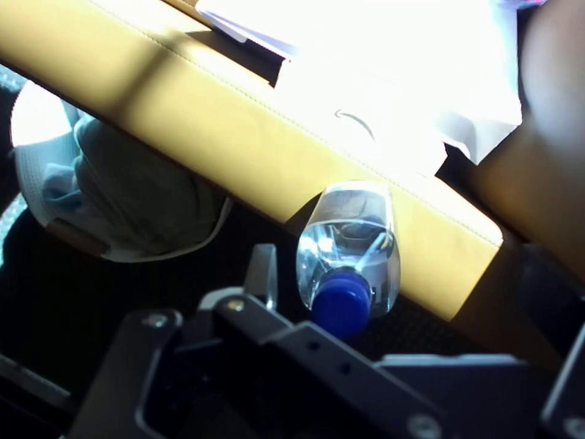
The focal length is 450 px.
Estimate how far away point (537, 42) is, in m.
0.43
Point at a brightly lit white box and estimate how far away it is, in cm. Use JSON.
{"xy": [399, 79], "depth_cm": 41.8}
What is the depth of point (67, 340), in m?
1.28
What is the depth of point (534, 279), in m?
0.15
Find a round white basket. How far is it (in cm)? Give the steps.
Location: (125, 196)
Edges: (11, 140), (201, 247)
Span in the image = √((201 − 11)² + (247 − 140)²) = 218 px
True span ≈ 39.2 cm
Depth = focal length × true span ÷ span in the image = 450 × 39.2 ÷ 218 = 80.9 cm
